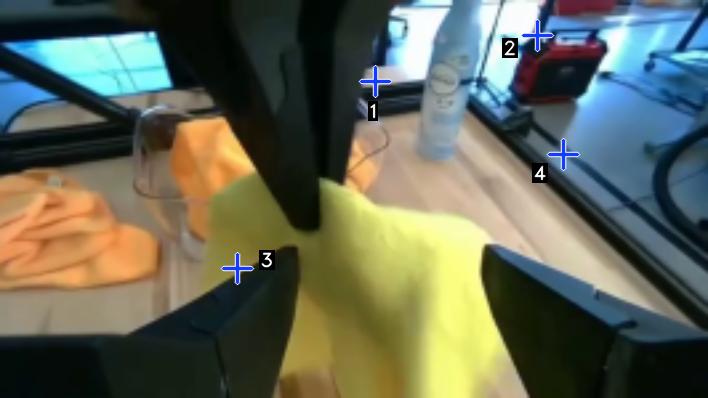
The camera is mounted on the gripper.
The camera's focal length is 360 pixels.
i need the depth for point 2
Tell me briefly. About 2.434 m from the camera.
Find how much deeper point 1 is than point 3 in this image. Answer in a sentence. Point 1 is 0.565 m farther back.
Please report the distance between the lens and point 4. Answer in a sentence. I'd estimate 2.096 m.
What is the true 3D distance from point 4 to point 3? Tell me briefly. Roughly 2.338 m.
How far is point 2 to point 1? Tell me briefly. Somewhere around 2.276 m.
